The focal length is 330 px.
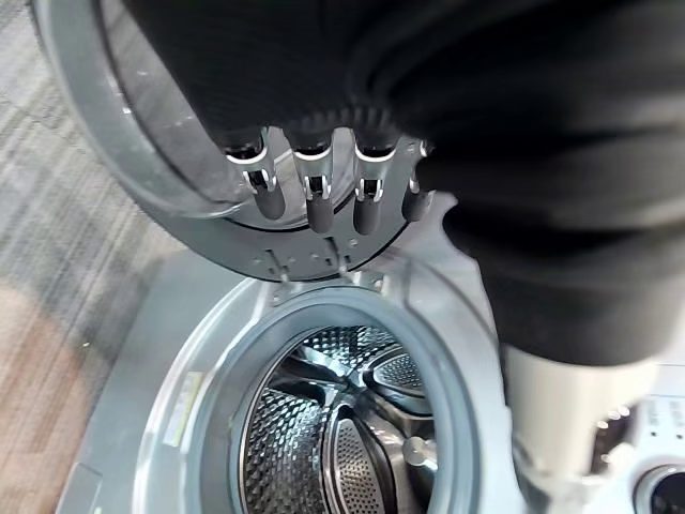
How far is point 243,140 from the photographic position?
0.095 meters

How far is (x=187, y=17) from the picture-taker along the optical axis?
60 millimetres

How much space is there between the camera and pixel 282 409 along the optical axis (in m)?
0.696

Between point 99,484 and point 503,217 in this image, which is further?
point 99,484

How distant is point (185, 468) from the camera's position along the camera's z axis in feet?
1.297

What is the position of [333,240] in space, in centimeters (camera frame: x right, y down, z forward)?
(-1.8, -4.0, 36.0)

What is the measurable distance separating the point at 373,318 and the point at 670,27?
0.340 metres

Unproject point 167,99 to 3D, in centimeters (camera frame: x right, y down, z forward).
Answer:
(-13.7, -13.4, 25.1)

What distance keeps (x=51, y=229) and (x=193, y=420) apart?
1.194ft

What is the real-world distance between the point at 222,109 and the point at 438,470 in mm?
302

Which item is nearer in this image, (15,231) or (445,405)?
(445,405)

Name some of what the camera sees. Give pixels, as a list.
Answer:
- drum (343, 439)

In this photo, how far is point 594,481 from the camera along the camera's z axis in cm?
7.6

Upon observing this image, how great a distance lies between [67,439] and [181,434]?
9.03 inches

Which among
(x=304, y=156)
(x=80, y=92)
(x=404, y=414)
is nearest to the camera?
(x=304, y=156)

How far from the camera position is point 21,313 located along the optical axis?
0.466 meters

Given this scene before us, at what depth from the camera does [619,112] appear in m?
0.044

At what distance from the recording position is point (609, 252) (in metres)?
0.053
